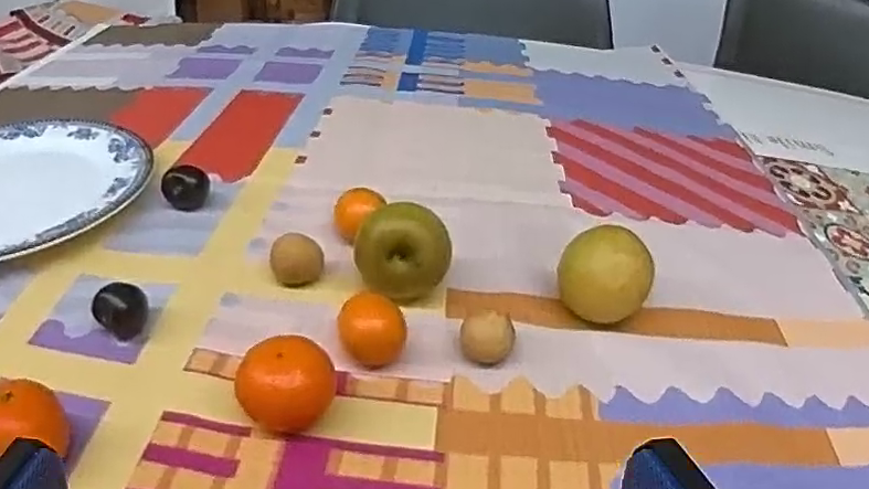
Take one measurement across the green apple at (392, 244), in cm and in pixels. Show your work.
Actual span: about 4.8 cm
Edges: (359, 228), (446, 272)
Apparent span = sqrt((446 - 359)^2 + (272 - 228)^2) = 97 px
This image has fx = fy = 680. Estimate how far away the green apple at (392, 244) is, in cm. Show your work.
Depth = focal length * actual span / apparent span = 680 * 4.8 / 97 = 33.6 cm
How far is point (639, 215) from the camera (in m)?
0.432
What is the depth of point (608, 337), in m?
0.326
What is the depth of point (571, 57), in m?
0.751
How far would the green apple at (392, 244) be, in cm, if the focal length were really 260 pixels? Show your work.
Depth = focal length * actual span / apparent span = 260 * 4.8 / 97 = 12.9 cm
